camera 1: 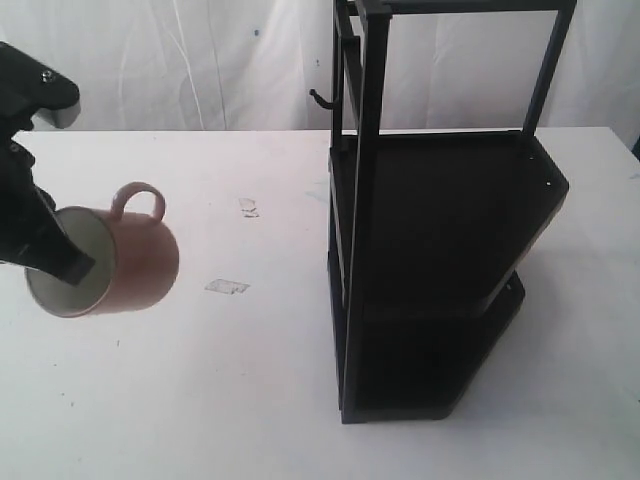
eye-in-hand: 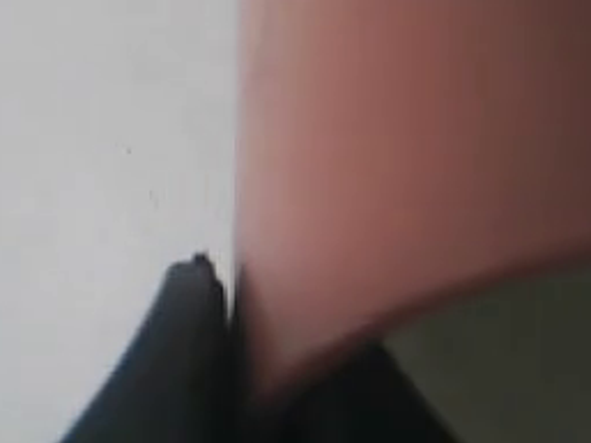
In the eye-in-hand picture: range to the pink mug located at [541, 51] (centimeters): 8.8
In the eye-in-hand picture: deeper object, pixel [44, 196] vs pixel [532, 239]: pixel [44, 196]
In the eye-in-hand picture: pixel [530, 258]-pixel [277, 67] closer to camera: pixel [530, 258]
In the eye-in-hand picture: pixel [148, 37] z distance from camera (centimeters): 32.6
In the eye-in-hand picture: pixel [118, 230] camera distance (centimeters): 32.8
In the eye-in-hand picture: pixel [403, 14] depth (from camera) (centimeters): 9.7
